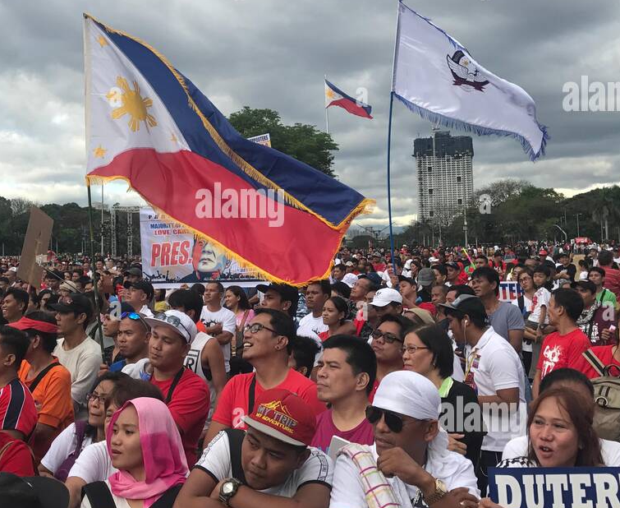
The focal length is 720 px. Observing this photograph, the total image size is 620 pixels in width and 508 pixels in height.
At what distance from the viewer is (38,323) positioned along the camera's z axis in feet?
17.0

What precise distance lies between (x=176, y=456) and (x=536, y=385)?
3.50m

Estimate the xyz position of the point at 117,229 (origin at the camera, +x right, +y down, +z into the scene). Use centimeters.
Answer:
(-1783, -225, 6567)

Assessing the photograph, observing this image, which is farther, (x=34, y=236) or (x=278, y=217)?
(x=34, y=236)

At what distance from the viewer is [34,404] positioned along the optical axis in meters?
4.37

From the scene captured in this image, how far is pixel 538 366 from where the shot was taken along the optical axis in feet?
20.9

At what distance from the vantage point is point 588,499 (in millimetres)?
2549

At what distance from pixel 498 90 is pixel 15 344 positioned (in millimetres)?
7373

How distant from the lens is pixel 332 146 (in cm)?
5174

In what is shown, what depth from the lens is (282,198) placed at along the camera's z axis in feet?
22.5

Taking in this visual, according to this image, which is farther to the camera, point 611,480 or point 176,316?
point 176,316

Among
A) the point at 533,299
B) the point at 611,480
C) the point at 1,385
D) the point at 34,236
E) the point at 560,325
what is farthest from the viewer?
the point at 533,299

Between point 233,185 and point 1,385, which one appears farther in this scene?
point 233,185

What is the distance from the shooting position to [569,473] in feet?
8.36

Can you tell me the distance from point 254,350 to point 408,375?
1.57 metres

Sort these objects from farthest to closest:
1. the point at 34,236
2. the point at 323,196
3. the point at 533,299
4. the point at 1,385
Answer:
the point at 533,299 → the point at 34,236 → the point at 323,196 → the point at 1,385

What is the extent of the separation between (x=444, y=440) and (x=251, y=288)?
9078mm

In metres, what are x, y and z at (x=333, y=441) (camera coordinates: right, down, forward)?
(0.12, 0.96, 3.75)

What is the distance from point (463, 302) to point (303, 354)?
137cm

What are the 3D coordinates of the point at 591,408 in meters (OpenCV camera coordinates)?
(1.12, 0.62, 3.04)

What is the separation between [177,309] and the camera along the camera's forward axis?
6.90 metres

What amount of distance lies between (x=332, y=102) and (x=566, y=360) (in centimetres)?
1266

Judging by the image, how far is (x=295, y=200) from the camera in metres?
6.91
